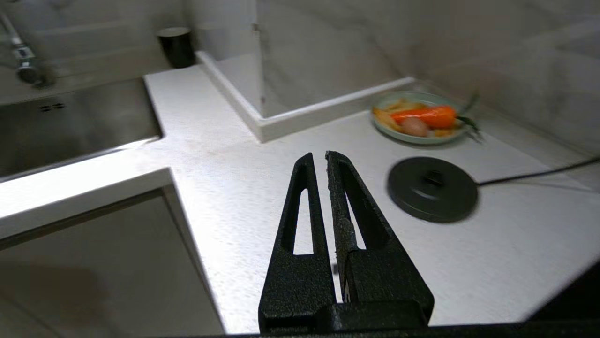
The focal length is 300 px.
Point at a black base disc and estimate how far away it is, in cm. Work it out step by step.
Location: (432, 188)
Opposite edges: (388, 177), (476, 201)
Size in pixels = sqrt((476 - 388)**2 + (201 - 177)**2) = 91 px
Real size ~ 12.9 cm
Distance from the camera = focal length * real size / size in pixels = 300 * 12.9 / 91 = 42.5 cm
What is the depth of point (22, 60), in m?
0.75
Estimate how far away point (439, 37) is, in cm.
63.2
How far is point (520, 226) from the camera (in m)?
0.42
